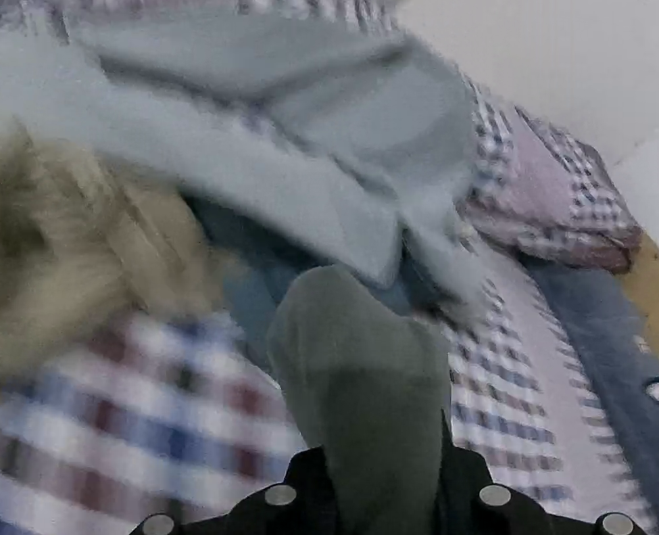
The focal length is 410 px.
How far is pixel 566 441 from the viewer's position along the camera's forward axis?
0.544m

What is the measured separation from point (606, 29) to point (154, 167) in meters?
1.421

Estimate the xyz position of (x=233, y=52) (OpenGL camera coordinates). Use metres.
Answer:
(-0.151, 0.324, -0.533)

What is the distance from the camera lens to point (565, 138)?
1053 millimetres

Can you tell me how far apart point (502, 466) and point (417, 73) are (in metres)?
0.640

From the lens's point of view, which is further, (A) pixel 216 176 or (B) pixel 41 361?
(A) pixel 216 176

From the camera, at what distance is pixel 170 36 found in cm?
49.1

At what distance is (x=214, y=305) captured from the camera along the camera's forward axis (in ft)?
1.046

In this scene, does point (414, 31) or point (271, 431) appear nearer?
point (271, 431)

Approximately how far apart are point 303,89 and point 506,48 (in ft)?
2.678

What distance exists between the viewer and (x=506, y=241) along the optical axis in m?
0.934

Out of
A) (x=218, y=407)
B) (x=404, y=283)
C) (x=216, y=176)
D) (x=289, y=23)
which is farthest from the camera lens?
(x=289, y=23)

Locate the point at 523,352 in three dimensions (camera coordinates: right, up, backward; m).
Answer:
(0.343, -0.148, -0.647)

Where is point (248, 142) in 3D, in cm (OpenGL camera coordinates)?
(-7.5, 11.4, -35.2)

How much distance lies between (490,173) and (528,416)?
0.516m

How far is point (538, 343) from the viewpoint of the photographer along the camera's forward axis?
73.4 centimetres

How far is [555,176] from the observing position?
2.848 ft

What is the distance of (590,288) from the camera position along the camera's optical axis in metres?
0.975

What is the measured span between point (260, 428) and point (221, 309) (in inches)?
4.10

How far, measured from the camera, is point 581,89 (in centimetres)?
110.4

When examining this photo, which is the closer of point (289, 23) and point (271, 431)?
point (271, 431)

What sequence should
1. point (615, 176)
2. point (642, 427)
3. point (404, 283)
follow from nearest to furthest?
1. point (404, 283)
2. point (642, 427)
3. point (615, 176)

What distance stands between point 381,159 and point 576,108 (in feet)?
3.363
